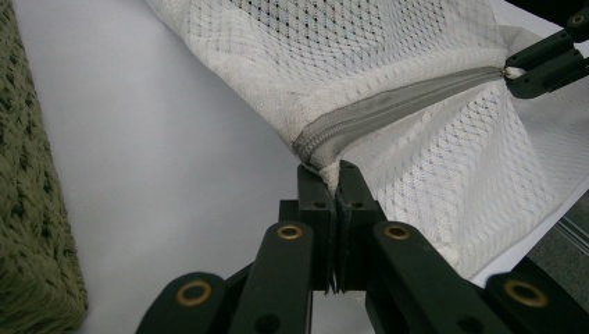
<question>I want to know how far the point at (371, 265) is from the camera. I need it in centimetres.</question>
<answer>Maybe 7.5 cm.</answer>
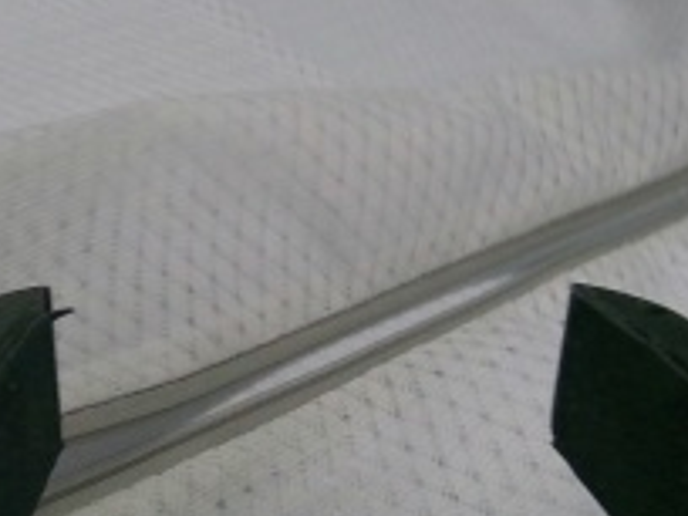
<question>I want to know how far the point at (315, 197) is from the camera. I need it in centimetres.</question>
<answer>Maybe 17.4 cm.</answer>
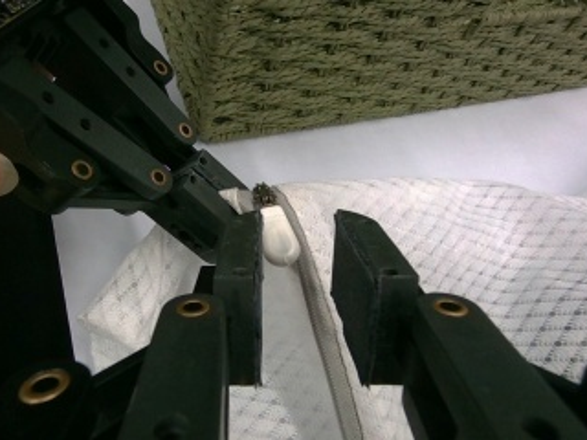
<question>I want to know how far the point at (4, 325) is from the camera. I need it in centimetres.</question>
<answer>Maybe 15.1 cm.</answer>
